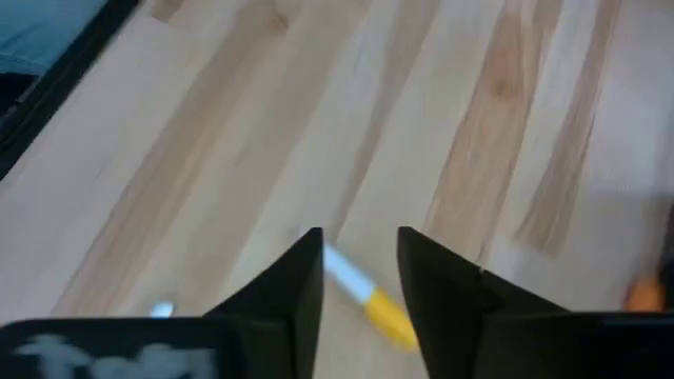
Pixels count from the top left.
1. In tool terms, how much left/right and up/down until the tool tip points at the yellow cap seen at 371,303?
Jog 9 mm to the right and 64 mm down.
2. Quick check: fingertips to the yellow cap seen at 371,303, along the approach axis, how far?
51 mm from the fingertips.
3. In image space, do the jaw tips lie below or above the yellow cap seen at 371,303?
The jaw tips appear above the yellow cap seen at 371,303 in the shot.
